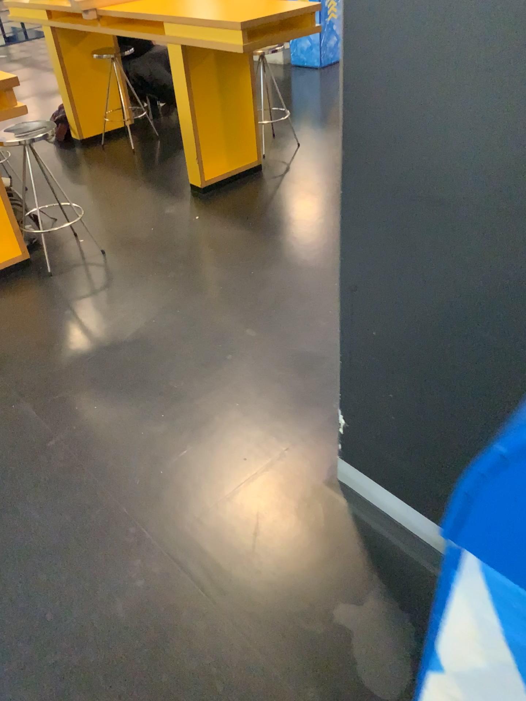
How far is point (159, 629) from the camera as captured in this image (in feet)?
4.32

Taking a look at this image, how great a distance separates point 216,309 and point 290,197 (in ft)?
3.61

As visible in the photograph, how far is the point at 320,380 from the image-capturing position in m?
1.96

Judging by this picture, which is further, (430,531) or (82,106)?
(82,106)

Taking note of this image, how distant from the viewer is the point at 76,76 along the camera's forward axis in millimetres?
3949

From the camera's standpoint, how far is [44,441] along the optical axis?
71.9 inches

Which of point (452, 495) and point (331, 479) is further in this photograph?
point (331, 479)

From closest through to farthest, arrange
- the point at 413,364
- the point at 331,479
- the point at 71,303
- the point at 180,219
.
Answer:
the point at 413,364, the point at 331,479, the point at 71,303, the point at 180,219

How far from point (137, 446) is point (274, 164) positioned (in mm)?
2329

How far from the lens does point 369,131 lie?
995mm

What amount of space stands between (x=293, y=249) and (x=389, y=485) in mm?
1481

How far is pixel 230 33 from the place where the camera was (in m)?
2.57

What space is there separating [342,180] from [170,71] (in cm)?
219

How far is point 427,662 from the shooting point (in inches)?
21.5

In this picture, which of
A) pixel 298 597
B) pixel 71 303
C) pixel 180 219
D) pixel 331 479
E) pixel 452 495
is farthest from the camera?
pixel 180 219

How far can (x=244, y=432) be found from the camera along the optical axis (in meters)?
1.79

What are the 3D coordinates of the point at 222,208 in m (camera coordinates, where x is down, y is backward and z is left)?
(-0.72, -3.11, 0.21)

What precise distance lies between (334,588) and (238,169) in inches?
106

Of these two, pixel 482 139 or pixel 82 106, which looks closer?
pixel 482 139

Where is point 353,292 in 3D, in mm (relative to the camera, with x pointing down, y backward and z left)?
(-105, -1227, -193)

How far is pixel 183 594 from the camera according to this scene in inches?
54.4

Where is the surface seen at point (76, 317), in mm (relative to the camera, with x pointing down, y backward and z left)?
(-104, -2393, 761)

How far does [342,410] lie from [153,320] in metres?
1.11
